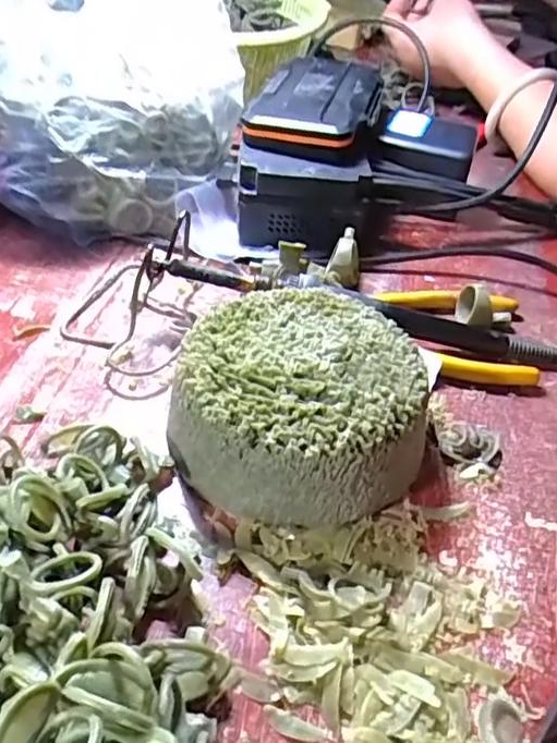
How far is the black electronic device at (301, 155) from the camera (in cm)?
41.8
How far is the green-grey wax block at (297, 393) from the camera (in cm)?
26.7
